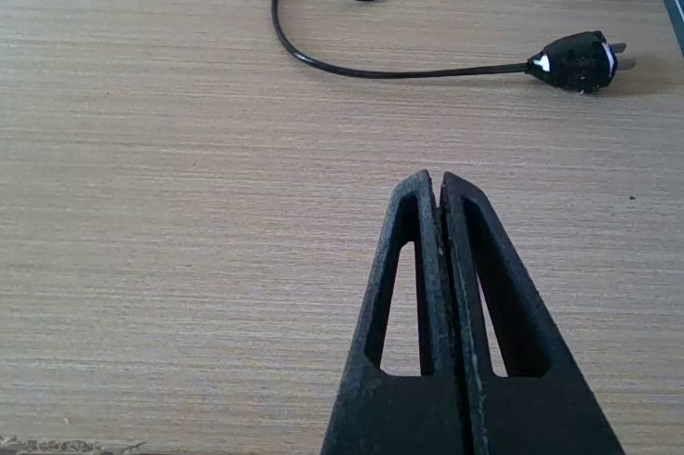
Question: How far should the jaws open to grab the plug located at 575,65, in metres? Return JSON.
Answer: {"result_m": 0.042}

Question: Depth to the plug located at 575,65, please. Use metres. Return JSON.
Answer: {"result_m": 0.332}

